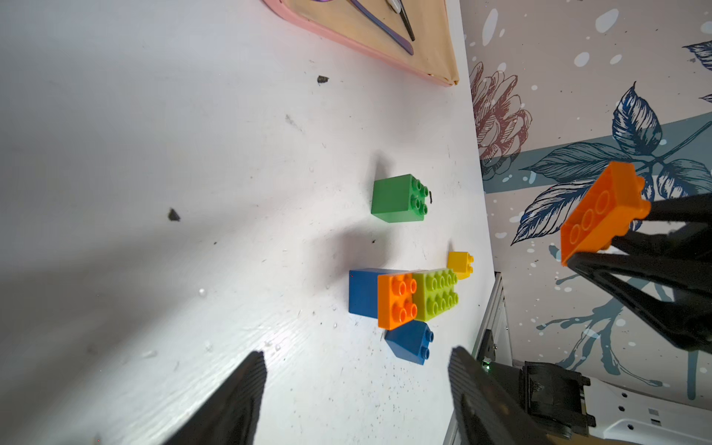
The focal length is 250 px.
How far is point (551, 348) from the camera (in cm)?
69.6
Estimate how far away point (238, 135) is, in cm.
13.8
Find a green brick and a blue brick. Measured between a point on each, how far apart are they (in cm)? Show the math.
Green brick: at (399, 204), depth ≈ 21.6 cm
Blue brick: at (409, 339), depth ≈ 23.2 cm
Difference across the image ≈ 11.7 cm
Depth difference = 23.2 - 21.6 = 1.6 cm
Straight-line distance = sqrt(difference across the image^2 + depth difference^2) = sqrt(11.7^2 + 1.6^2) = 11.8 cm
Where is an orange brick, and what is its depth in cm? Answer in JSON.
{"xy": [612, 204], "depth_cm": 13.2}
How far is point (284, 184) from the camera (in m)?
0.160
